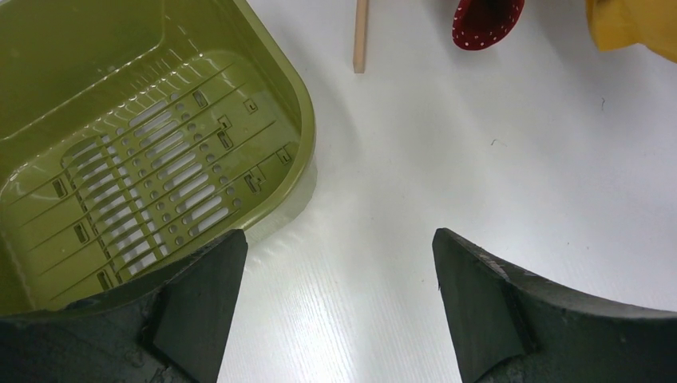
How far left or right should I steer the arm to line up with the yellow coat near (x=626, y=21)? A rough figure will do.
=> It's 0.22 m to the right.
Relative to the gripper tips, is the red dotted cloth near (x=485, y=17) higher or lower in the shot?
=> The red dotted cloth near (x=485, y=17) is higher in the shot.
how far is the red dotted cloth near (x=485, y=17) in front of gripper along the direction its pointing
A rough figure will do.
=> I'd say 0.26 m.
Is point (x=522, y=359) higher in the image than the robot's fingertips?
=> No.
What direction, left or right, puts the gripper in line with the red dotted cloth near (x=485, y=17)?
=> Going by the photo, right.
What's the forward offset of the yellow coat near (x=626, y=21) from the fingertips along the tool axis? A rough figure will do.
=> The yellow coat near (x=626, y=21) is 0.19 m ahead.
